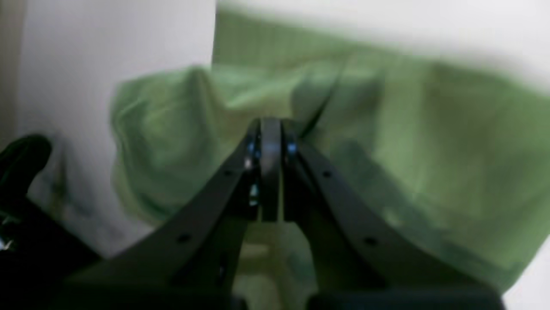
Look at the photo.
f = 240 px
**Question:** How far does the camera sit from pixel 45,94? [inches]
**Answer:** Roughly 10.7 in.

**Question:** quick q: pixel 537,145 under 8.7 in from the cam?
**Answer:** Yes.

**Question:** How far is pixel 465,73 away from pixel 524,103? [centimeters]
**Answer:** Roughly 2.9 cm.

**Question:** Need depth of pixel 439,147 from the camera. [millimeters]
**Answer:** Roughly 127 mm.

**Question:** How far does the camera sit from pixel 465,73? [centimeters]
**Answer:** Roughly 11.4 cm.

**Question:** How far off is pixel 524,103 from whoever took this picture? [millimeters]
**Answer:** Roughly 107 mm.

